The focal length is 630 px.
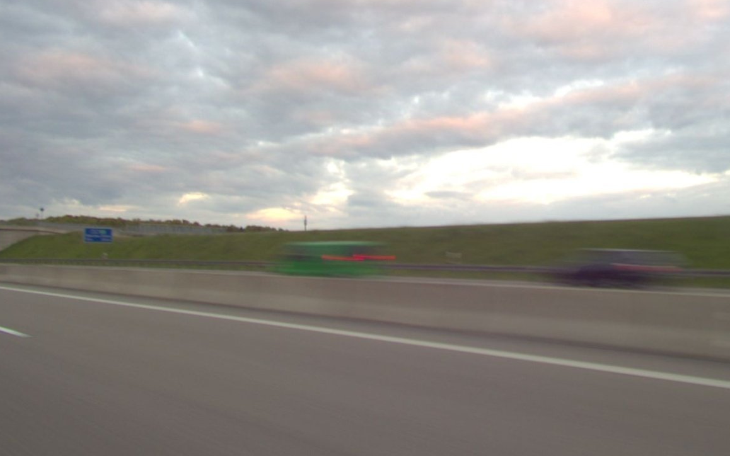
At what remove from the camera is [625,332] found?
8299 mm

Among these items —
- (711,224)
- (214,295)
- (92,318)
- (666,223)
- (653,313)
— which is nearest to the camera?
(653,313)

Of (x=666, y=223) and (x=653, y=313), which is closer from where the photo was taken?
(x=653, y=313)

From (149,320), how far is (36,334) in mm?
2407

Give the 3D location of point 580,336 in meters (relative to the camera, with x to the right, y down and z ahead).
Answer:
(3.11, 1.51, 8.75)

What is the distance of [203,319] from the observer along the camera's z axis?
551 inches

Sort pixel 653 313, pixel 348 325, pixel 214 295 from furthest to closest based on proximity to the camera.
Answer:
pixel 214 295
pixel 348 325
pixel 653 313

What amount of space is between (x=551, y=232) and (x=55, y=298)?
26.7 meters

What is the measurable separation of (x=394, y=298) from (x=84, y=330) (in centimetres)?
587

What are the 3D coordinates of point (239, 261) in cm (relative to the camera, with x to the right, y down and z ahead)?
(-1141, 302, 6013)

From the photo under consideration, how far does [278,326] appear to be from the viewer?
1224 cm

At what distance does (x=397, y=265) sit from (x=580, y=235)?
17.4 metres

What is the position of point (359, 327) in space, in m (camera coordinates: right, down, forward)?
(-0.07, 1.80, 11.84)

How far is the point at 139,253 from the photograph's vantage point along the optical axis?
80.4 meters

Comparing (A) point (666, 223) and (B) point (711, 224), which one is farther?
(A) point (666, 223)

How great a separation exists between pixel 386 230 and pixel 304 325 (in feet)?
127

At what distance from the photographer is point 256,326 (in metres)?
12.4

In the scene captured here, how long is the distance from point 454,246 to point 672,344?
3437 cm

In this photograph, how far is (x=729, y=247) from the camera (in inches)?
1107

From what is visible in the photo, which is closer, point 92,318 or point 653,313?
point 653,313

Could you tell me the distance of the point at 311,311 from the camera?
1364cm

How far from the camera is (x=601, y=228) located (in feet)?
116

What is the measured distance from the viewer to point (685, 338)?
768 centimetres
